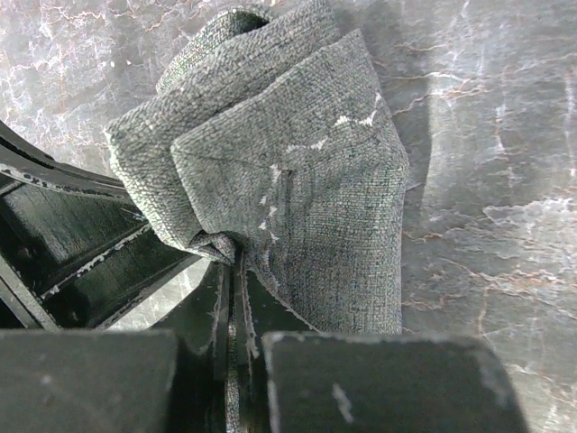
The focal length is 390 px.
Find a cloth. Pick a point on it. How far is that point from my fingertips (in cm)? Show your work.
Where the fingertips would meet: at (233, 261), depth ≈ 15.0 cm
Cloth: at (260, 158), depth ≈ 11.5 cm
Ahead = object depth - fingertip depth = 11.5 - 15.0 = -3.5 cm
Right of the fingertips ≈ 0.8 cm
Down from the fingertips ≈ -3.4 cm
Straight-line distance = √(ahead² + right² + down²) = √((-3.5)² + 0.8² + (-3.4)²) = 4.9 cm
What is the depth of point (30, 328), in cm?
13.4
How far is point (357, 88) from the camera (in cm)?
11.7
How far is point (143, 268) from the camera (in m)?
0.156
